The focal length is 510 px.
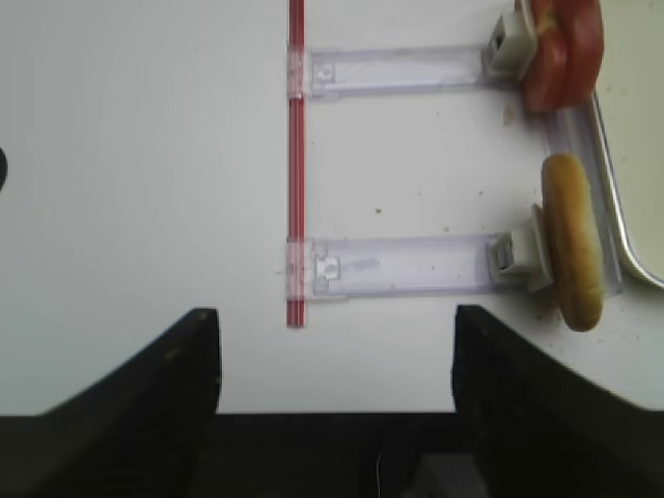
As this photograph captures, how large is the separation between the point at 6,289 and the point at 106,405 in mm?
290

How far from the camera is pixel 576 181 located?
23.1cm

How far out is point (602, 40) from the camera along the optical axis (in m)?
0.271

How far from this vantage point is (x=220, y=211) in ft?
1.058

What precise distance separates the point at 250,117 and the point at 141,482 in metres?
0.289

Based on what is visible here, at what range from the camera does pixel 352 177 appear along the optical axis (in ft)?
1.069

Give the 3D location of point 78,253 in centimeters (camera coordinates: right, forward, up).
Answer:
(-15.9, 31.8, -1.8)

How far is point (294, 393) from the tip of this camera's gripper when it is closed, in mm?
181

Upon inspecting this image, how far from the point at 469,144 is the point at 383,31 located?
10.4 cm

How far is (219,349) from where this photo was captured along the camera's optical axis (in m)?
0.122

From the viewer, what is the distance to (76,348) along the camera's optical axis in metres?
0.301

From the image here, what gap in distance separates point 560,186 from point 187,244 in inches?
8.43

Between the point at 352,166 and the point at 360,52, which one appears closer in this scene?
the point at 352,166

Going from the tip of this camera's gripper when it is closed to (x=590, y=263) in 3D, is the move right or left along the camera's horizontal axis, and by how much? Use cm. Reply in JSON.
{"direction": "right", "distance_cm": 10.8}

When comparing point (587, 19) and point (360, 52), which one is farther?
point (360, 52)

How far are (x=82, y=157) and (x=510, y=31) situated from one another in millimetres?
282

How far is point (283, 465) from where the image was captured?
285 mm

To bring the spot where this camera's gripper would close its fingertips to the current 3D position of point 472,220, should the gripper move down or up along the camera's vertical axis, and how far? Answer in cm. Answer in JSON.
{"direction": "up", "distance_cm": 3.0}

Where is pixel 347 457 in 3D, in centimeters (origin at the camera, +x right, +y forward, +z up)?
(0.8, 28.5, -13.0)

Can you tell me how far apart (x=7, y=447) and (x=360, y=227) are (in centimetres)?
25.9

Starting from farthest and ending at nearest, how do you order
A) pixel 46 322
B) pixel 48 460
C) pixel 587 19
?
pixel 46 322, pixel 587 19, pixel 48 460

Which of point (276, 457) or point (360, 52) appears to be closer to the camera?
point (276, 457)

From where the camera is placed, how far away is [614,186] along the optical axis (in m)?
0.296

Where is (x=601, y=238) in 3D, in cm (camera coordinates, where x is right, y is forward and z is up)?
(15.6, 29.8, -0.8)

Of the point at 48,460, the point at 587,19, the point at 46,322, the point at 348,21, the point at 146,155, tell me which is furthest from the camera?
the point at 348,21

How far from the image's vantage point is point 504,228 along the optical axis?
0.311 metres

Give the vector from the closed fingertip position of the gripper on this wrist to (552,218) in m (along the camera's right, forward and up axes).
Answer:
(0.102, 0.120, 0.031)
